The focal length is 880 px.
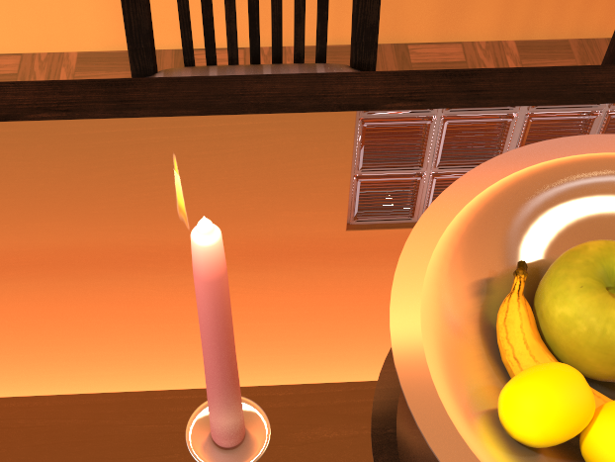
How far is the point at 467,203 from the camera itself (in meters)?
0.58

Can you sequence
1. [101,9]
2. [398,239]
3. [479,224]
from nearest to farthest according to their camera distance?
[479,224]
[398,239]
[101,9]

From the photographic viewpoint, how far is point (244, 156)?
0.71 meters

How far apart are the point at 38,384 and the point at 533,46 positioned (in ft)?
4.50

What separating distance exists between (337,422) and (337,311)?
87mm

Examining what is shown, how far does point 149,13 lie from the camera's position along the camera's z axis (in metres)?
0.99

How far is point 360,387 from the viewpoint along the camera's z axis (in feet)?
1.89

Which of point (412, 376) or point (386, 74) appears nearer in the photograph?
point (412, 376)

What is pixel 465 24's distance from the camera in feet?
5.53

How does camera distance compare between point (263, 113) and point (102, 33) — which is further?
point (102, 33)

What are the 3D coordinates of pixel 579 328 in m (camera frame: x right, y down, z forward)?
(0.16, 0.06, 0.52)

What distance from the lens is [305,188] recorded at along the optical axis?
0.69 m

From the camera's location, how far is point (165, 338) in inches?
23.5

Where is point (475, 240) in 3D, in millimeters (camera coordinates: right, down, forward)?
(109, 7, 572)

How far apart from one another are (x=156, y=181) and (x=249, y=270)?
0.38ft

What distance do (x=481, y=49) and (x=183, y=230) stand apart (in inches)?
46.4

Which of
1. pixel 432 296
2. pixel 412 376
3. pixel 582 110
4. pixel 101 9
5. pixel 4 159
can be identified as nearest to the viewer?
pixel 412 376

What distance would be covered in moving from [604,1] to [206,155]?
3.97 ft

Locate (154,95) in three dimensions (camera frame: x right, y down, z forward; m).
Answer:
(-0.13, -0.12, 0.75)

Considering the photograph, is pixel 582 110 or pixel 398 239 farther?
pixel 582 110

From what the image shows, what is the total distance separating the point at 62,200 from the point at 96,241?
0.05 m

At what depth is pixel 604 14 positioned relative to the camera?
1689 mm

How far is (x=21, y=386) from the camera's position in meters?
0.57
